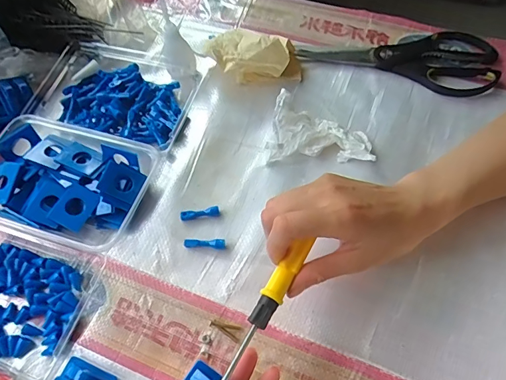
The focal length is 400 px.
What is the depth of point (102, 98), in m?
0.432
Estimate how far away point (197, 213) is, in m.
0.381
